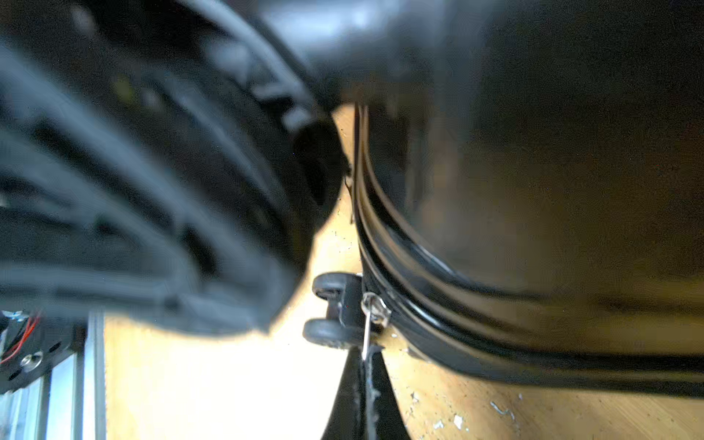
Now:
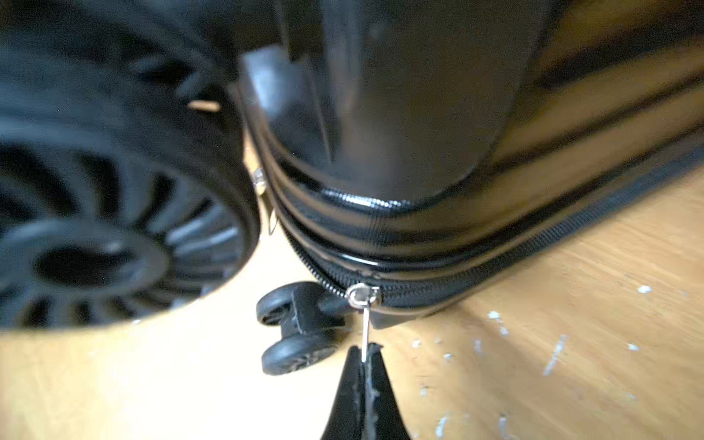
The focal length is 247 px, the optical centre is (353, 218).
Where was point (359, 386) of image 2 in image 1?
on the gripper
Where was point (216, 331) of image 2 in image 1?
[309, 385]
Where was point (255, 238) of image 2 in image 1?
moved
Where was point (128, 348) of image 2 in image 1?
[221, 378]
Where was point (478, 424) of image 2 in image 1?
out of view
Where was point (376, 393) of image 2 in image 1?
on the gripper
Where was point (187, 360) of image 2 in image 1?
[278, 412]
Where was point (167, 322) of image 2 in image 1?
[258, 358]
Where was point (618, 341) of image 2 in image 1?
out of view
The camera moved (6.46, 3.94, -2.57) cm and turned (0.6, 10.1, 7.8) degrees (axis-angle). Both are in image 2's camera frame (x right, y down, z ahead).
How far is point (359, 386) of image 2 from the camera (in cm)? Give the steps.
Same point in image 1: it moves with the camera, so can't triangulate
Estimated depth ≈ 7.2 cm
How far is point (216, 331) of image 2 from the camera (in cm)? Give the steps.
Same point in image 1: (309, 385)
Lens distortion: small, but non-square pixels can throw off triangulation
Estimated depth ≈ 20.6 cm
